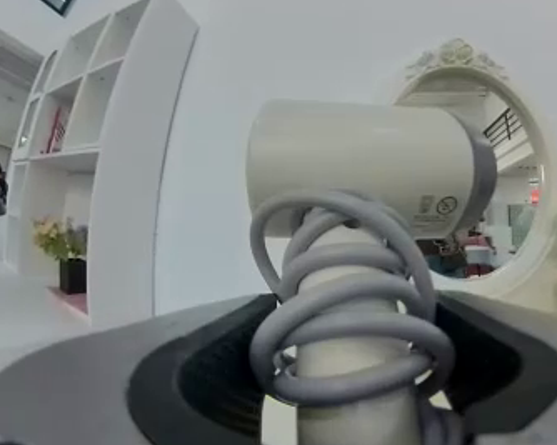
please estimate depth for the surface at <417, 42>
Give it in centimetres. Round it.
56 centimetres
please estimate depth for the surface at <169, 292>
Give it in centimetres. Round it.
88 centimetres
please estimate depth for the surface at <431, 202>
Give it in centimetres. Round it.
10 centimetres
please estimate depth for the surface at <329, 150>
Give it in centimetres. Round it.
10 centimetres
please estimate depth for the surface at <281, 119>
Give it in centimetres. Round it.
11 centimetres
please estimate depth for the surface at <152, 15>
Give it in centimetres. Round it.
71 centimetres
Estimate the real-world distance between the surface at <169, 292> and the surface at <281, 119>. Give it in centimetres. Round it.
90 centimetres
